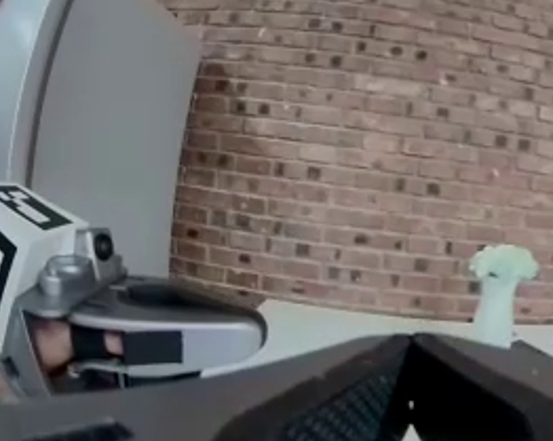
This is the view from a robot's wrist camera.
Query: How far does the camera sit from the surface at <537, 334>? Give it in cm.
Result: 72.8
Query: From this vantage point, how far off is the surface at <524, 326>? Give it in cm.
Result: 79.0
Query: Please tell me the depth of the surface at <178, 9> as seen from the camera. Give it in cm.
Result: 108.7
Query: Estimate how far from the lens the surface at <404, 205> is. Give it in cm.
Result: 88.9
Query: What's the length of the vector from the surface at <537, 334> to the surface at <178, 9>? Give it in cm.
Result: 163.6
